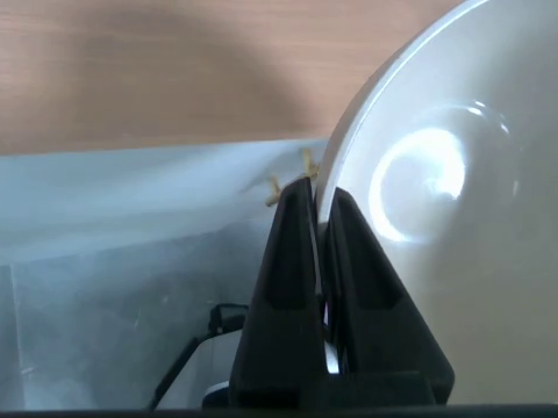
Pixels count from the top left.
distance camera the bowl at pixel x=522, y=209
[1] 154 mm
[2] 77 mm
[3] 305 mm
[4] 605 mm
[1] 154 mm
quick q: the spot at pixel x=523, y=304 under 270 mm from the cam?
[1] Yes
[2] No
[1] Yes
Along the optical axis, what's the offset from the spot at pixel x=428, y=194 to the spot at pixel x=305, y=64?
[1] 33 mm
[2] 58 mm
[3] 178 mm
[4] 101 mm
[2] 58 mm
Camera-to-spot at pixel x=492, y=156 range?
[1] 104 mm
[2] 152 mm
[2] 152 mm
Let me know the depth of the spot at pixel x=353, y=55.
[1] 226 mm
[2] 104 mm
[3] 48 mm
[1] 226 mm
what depth is the spot at pixel x=91, y=56 at
[1] 247 mm
[2] 168 mm
[2] 168 mm
What is the depth value of the spot at pixel x=534, y=303?
[1] 77 mm
[2] 150 mm
[3] 291 mm
[4] 565 mm
[2] 150 mm
